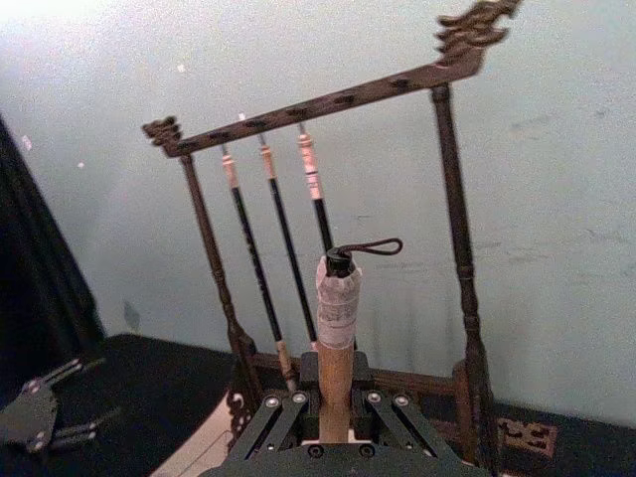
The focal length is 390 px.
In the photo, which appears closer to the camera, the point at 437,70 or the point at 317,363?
the point at 317,363

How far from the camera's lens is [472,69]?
0.765ft

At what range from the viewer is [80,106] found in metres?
0.67

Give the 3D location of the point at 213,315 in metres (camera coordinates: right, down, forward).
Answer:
(-0.178, 0.133, 0.679)

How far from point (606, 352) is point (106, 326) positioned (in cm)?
97.7

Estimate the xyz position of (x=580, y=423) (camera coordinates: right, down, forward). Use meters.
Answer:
(0.255, 0.178, 0.373)

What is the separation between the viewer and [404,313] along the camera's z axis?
1.504 feet

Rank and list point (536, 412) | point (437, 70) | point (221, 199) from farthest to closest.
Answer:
point (221, 199)
point (536, 412)
point (437, 70)

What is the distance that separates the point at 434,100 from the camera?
250mm

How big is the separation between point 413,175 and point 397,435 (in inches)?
12.22

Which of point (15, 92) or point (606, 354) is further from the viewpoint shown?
point (15, 92)

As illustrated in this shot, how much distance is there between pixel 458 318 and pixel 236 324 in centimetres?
24.2

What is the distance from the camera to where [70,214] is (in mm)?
835

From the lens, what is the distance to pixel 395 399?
0.14m

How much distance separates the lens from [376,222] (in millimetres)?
436

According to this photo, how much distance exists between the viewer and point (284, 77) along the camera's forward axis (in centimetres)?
43.2

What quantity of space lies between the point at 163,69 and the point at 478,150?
423 millimetres

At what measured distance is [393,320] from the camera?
47.1 centimetres

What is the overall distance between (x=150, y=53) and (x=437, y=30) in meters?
0.39

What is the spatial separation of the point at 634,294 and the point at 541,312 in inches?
2.90

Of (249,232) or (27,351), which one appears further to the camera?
(27,351)

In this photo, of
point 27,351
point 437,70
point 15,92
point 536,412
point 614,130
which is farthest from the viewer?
point 27,351

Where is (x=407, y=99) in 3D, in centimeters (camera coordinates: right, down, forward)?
(8.7, -13.2, 36.8)
